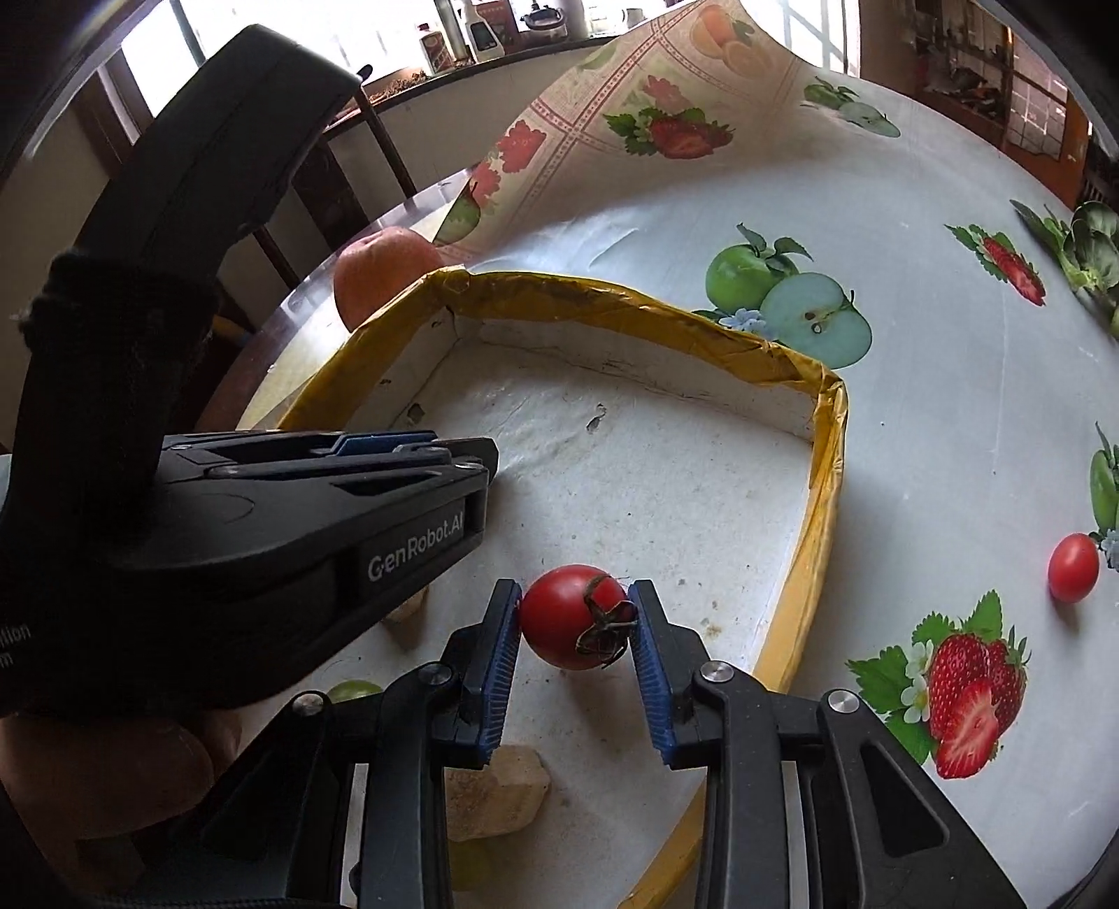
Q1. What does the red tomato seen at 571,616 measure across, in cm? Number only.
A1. 2.9

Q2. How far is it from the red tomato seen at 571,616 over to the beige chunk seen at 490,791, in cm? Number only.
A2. 5.1

